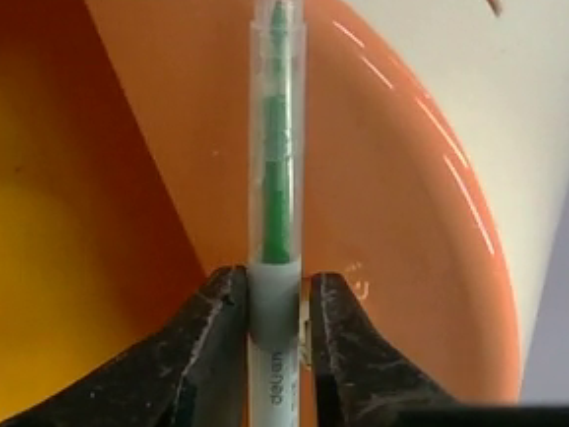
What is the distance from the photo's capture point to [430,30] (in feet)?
0.573

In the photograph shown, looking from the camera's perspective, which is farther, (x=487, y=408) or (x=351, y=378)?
(x=351, y=378)

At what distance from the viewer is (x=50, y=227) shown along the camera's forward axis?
0.262 metres

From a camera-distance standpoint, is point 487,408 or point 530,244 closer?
point 487,408

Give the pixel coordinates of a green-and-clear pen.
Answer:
(274, 152)

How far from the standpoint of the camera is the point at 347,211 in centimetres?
17.8

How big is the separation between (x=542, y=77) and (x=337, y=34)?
0.091 meters

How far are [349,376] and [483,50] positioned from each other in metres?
0.125

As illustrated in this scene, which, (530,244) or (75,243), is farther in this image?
(75,243)

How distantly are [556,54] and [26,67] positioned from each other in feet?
0.553

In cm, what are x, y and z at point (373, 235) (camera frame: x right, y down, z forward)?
(2.1, 0.5, 17.9)

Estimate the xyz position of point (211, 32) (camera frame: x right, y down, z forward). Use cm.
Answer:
(-1.5, -3.8, 16.2)

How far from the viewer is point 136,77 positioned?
0.581 ft

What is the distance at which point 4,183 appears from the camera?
0.247 metres

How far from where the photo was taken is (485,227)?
0.173 m

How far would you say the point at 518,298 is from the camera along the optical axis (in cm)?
18.9

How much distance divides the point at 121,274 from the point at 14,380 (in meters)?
0.055

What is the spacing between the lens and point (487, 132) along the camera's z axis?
0.183 metres
